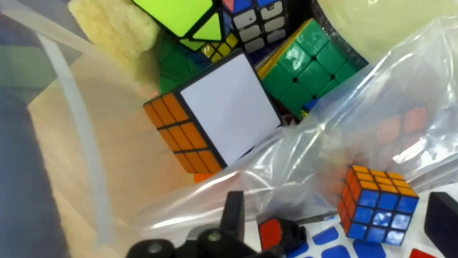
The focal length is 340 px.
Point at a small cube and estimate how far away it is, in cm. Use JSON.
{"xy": [378, 202], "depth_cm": 16.5}
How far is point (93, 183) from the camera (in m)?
0.136
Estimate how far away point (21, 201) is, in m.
0.109
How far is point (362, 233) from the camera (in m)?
0.171
